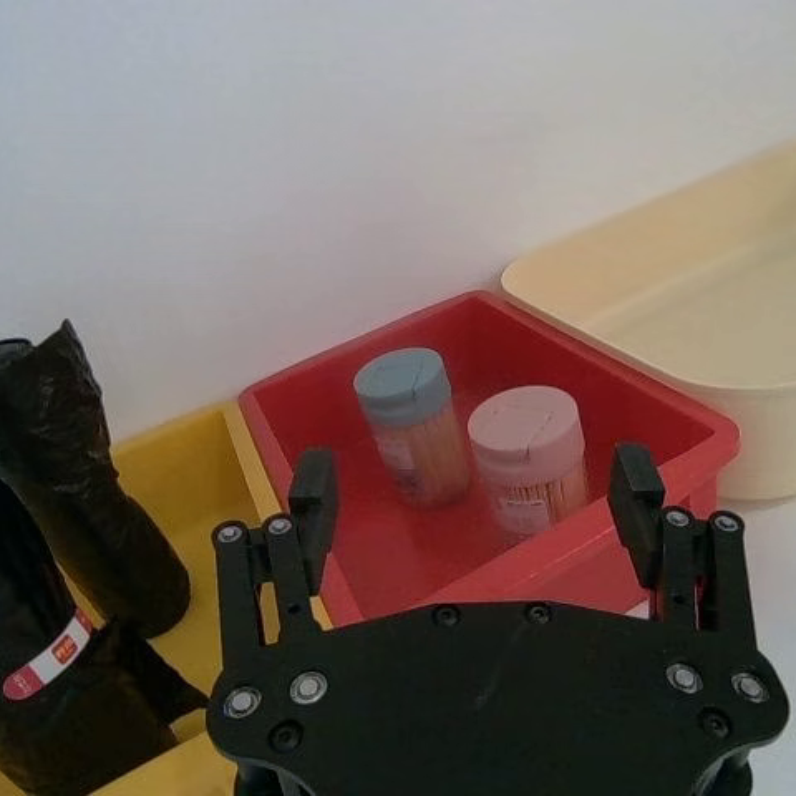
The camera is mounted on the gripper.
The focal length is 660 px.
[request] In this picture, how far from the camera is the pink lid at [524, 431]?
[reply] 282 mm
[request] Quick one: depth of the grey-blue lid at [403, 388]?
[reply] 339 mm
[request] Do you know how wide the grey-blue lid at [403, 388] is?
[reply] 47 mm
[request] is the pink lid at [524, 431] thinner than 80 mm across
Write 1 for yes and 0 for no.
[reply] 1
